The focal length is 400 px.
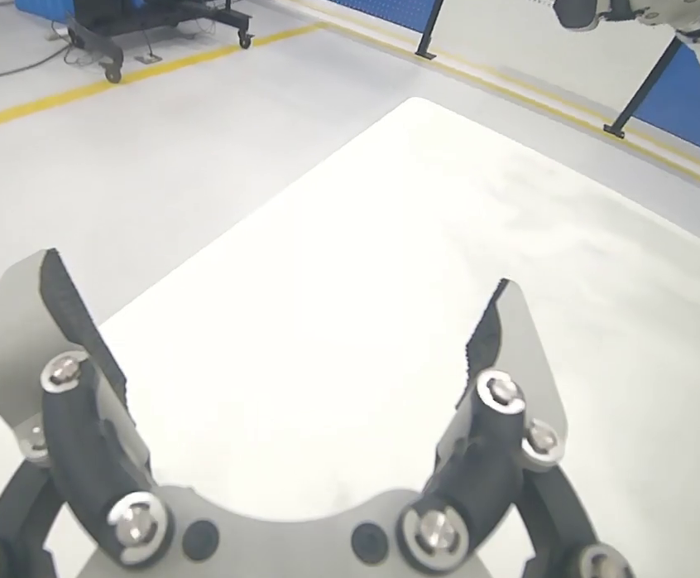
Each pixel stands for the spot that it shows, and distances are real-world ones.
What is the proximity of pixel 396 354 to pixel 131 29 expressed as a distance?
2.43 metres

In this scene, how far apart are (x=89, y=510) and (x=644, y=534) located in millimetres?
414

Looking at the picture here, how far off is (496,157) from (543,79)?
267.6cm

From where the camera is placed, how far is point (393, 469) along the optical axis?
0.30 m

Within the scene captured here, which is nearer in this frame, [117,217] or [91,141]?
[117,217]

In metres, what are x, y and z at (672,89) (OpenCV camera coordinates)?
(2.015, -1.242, 2.570)

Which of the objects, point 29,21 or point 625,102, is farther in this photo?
point 625,102

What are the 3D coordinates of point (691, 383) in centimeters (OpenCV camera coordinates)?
(37.3, 10.3, 47.6)

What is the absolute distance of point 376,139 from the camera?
2.070 ft

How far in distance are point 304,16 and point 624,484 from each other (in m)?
3.68

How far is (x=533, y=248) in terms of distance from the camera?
55.4cm

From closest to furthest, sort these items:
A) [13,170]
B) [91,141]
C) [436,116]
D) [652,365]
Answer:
1. [652,365]
2. [436,116]
3. [13,170]
4. [91,141]

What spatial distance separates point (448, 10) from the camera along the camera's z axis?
2789 millimetres

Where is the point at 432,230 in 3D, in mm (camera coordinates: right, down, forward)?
(102, -73, 514)

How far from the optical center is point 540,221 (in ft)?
2.00

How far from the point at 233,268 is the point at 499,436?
1.079ft

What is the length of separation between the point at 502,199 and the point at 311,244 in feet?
1.11

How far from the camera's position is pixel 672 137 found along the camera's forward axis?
108.36 inches

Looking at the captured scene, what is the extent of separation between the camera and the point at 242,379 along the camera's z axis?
30.4 centimetres

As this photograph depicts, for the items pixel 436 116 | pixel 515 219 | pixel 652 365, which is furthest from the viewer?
pixel 436 116

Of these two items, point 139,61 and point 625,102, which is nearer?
point 139,61

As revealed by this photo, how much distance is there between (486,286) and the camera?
1.560ft

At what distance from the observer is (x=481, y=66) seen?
292.9 cm
